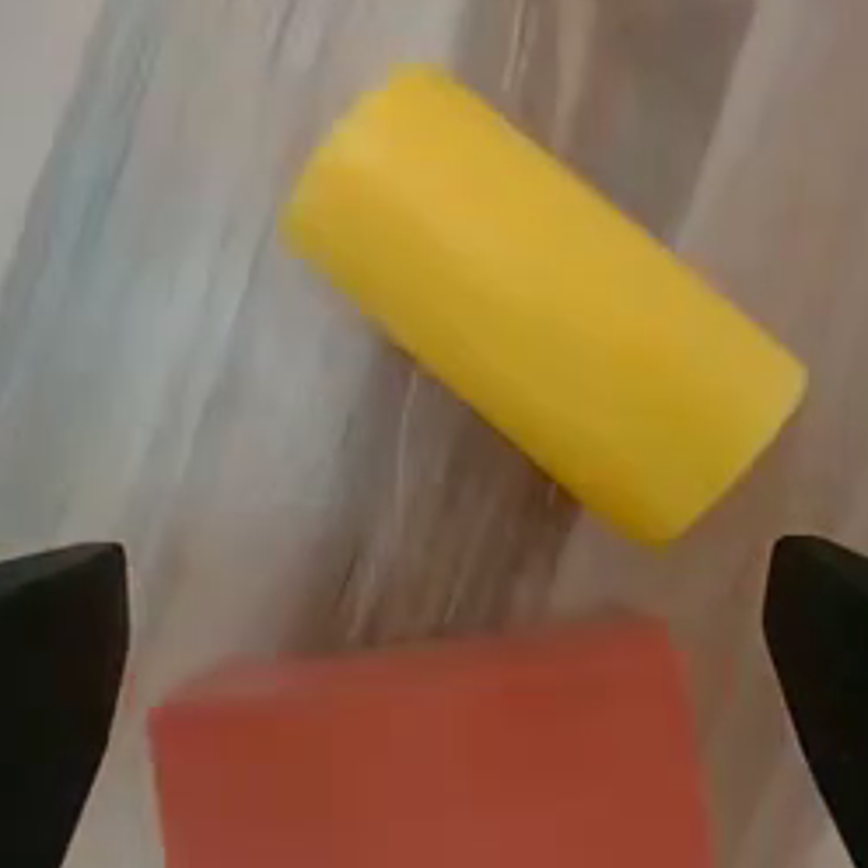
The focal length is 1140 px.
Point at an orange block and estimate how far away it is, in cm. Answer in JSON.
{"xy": [446, 789], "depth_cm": 13.3}
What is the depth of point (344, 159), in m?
0.138
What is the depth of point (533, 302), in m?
0.135
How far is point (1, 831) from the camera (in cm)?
7.9
